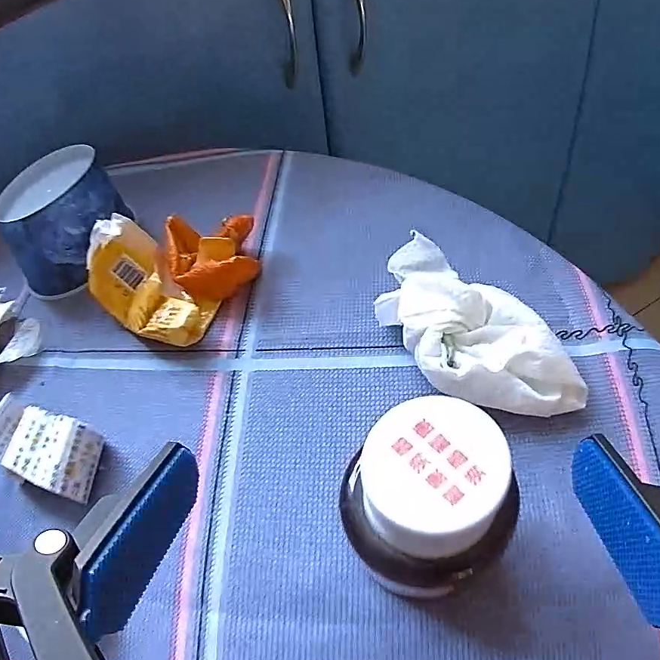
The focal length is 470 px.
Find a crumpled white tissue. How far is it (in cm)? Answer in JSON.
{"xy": [475, 334], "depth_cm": 15.9}
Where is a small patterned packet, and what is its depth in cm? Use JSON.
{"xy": [48, 451], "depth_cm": 13.7}
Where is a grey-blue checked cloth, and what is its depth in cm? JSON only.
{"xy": [309, 628], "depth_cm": 11.8}
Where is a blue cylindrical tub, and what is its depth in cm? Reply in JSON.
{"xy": [56, 220], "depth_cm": 18.9}
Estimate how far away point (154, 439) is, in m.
0.16
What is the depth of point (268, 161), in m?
0.28
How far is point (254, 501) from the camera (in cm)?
14.6
